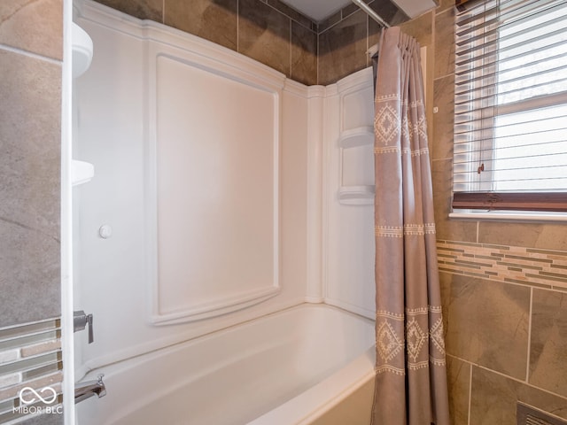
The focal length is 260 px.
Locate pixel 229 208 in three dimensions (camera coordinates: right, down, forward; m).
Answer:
(-0.31, -0.02, 1.47)

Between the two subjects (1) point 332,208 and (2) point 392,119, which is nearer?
(2) point 392,119

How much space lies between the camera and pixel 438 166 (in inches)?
48.2

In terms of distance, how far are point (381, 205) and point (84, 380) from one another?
1.38m

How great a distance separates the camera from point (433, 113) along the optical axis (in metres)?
1.23

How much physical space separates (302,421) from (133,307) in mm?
852

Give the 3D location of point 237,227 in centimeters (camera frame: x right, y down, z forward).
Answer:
(-27, 9, 150)

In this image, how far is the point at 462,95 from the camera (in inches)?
45.7

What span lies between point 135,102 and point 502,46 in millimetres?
1599

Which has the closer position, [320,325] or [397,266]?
[397,266]

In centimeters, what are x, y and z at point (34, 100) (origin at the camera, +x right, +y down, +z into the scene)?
(-30, -14, 31)

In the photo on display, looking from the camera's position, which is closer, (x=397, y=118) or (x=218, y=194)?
(x=397, y=118)

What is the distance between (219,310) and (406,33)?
1751 mm

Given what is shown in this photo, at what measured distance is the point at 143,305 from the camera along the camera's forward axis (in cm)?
120

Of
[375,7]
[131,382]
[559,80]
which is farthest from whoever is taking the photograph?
[375,7]

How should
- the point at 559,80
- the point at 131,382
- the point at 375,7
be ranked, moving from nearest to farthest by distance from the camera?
1. the point at 559,80
2. the point at 131,382
3. the point at 375,7

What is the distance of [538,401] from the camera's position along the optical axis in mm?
965

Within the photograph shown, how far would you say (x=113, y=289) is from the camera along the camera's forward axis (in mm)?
1126

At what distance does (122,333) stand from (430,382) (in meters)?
1.38

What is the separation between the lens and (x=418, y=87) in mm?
1152

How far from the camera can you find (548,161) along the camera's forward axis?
3.18 feet

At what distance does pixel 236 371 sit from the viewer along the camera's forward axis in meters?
1.42

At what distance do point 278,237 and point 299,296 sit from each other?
0.47m
